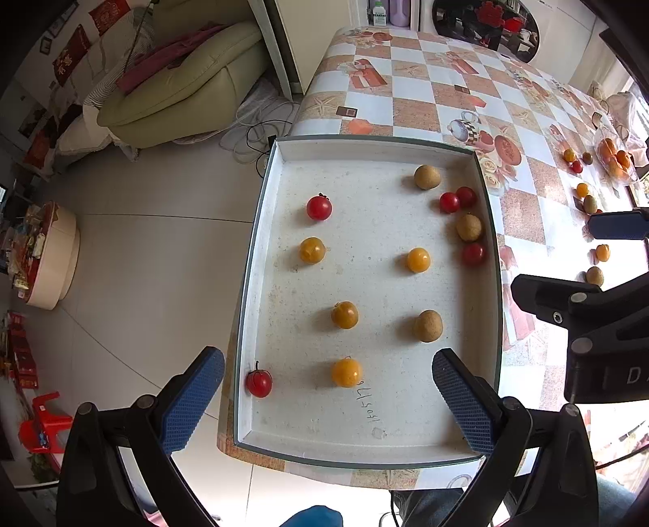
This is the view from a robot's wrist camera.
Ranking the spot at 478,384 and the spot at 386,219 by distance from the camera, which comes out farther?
the spot at 386,219
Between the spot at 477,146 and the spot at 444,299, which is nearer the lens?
the spot at 444,299
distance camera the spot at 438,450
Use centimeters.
16.5 cm
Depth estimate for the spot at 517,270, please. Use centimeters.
20.1 cm
